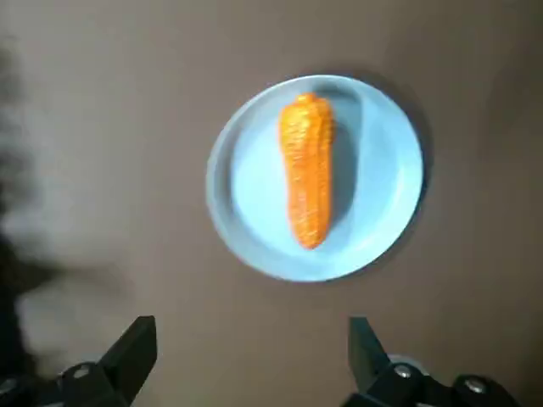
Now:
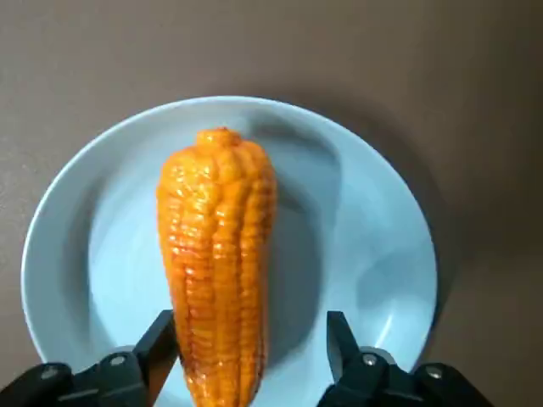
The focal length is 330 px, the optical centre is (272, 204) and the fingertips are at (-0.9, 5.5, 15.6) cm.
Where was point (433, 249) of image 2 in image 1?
[418, 143]
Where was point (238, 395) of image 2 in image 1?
[319, 229]
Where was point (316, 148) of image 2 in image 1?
[350, 97]
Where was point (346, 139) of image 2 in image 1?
[367, 90]
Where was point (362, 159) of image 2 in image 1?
[376, 99]
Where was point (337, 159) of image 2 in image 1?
[361, 101]
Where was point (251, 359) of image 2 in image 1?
[325, 208]
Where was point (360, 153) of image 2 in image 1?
[374, 96]
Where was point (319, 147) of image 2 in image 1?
[351, 96]
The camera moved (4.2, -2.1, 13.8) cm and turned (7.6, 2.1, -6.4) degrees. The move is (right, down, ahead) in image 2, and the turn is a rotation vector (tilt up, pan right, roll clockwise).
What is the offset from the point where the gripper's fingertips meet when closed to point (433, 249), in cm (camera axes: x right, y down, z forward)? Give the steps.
Same point in image 1: (418, 143)
Lens distortion: small
Without the rotation = (418, 143) rotated by (-7.6, -2.1, 6.4) degrees = (405, 203)
Parallax in y = 203 - 249 = -46 px
Pixels from centre = 203 - 204 = -1 px
Depth = (focal length * move down - pixels from centre * move ahead) / parallax = (330 * (-2.1) - (-1) * 13.8) / (-46) = (-693 - (-13.8)) / (-46) = -679.2 / (-46) = 14.8 cm
Right of the camera = (x - centre x) * depth / focal length = (433 - 272) * 14.8 / 330 = 7.2 cm
Down from the camera = (y - centre y) * depth / focal length = (249 - 204) * 14.8 / 330 = 2.0 cm
Offset = (right, down, depth) - fingertips = (7.2, 2.0, 14.8) - (-0.9, 5.5, 15.6) = (8.1, -3.5, -0.8) cm
Between the fingers? no
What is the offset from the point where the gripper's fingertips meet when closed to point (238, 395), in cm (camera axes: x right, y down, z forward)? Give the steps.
Same point in image 1: (319, 229)
Lens distortion: small
Without the rotation = (319, 229) rotated by (-7.6, -2.1, 6.4) degrees = (302, 278)
Parallax in y = 278 - 395 = -117 px
Pixels from centre = 278 - 204 = 74 px
Depth = (focal length * move down - pixels from centre * move ahead) / parallax = (330 * (-2.1) - 74 * 13.8) / (-117) = (-693 - 1021.2) / (-117) = -1714.2 / (-117) = 14.7 cm
Right of the camera = (x - centre x) * depth / focal length = (238 - 272) * 14.7 / 330 = -1.5 cm
Down from the camera = (y - centre y) * depth / focal length = (395 - 204) * 14.7 / 330 = 8.5 cm
Offset = (right, down, depth) - fingertips = (-1.5, 8.5, 14.7) - (-0.9, 5.5, 15.6) = (-0.6, 3.0, -0.9) cm
Between the fingers? no
